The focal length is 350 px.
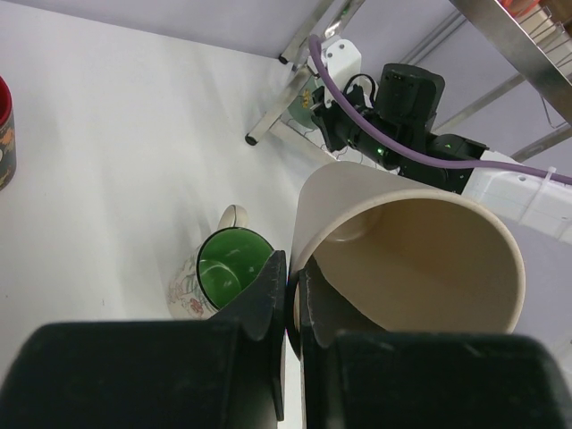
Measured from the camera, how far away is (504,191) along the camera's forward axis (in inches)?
14.83

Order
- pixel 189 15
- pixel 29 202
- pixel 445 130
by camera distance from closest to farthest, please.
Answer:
pixel 29 202
pixel 189 15
pixel 445 130

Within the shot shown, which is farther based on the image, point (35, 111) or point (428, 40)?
point (428, 40)

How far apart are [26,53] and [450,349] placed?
594 millimetres

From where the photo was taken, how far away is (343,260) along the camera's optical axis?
0.702ft

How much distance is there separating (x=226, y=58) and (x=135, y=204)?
361mm

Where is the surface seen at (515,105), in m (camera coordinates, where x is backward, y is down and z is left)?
(-0.752, -0.238, -0.489)

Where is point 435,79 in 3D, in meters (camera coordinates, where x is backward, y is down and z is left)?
(-0.380, -0.149, -0.159)

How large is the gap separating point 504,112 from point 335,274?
770mm

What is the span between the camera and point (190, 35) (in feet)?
2.05

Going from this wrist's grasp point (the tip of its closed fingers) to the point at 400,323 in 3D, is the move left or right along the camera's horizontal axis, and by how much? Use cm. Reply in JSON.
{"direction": "right", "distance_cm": 5.2}

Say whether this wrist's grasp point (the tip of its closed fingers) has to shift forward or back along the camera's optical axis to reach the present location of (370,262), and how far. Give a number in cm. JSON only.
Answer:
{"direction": "forward", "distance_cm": 5.8}

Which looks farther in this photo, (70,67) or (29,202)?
(70,67)

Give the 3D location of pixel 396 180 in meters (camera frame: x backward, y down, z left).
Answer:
(-0.133, -0.013, -0.040)

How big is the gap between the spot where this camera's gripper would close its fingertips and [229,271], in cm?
33.3

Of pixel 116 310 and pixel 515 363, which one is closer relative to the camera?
pixel 515 363

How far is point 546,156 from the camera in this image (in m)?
0.72

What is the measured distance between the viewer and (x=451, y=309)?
154 mm

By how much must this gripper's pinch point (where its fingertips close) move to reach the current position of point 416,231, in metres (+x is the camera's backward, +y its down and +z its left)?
(-0.037, -0.010, -0.066)

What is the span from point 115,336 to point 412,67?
17.12 inches

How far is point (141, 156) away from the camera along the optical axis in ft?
1.57

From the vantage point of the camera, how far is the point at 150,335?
0.03 m

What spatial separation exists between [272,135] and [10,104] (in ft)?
1.31

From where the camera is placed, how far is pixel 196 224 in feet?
1.59

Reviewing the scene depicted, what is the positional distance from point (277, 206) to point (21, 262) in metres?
0.34

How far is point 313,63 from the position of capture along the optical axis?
1.457 feet

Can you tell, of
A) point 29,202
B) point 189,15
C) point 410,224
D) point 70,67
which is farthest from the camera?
point 189,15
